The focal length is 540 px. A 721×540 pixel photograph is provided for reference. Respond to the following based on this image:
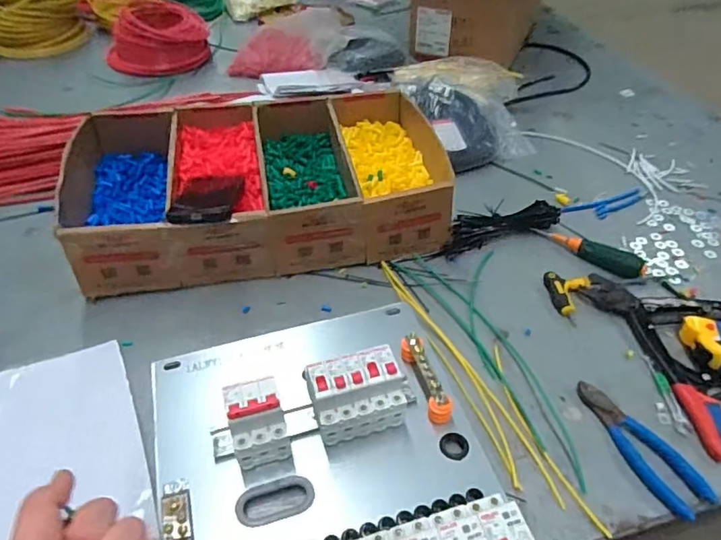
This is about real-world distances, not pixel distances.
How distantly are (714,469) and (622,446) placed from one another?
0.092 meters

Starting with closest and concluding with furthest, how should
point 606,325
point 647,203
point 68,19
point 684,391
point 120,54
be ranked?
point 684,391 < point 606,325 < point 647,203 < point 120,54 < point 68,19

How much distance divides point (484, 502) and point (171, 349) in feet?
1.310

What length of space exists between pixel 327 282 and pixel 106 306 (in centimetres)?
29.6

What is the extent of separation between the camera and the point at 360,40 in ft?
4.362

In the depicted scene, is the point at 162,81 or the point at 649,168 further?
the point at 162,81

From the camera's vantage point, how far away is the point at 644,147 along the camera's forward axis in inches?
41.11

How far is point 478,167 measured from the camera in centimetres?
99.3

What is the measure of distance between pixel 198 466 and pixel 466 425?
0.281 metres

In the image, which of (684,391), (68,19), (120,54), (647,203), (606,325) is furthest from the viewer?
(68,19)

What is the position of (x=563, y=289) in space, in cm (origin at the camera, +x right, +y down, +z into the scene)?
(27.7, 2.7, 73.7)

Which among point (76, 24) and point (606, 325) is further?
point (76, 24)

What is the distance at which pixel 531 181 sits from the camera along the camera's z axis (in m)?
0.957

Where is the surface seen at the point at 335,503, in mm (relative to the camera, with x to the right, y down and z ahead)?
(-24, 227, 525)

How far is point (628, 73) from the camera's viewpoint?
1324 millimetres

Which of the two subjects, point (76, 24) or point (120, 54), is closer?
point (120, 54)

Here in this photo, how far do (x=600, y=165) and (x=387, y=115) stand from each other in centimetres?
40.6

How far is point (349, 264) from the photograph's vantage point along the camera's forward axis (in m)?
0.780

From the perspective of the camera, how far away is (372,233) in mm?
738

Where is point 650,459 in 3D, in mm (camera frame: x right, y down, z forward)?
(304, 199, 566)

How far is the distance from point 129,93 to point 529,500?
121.8 cm

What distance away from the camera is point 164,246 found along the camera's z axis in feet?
2.250

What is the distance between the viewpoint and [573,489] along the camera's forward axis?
1.769 feet
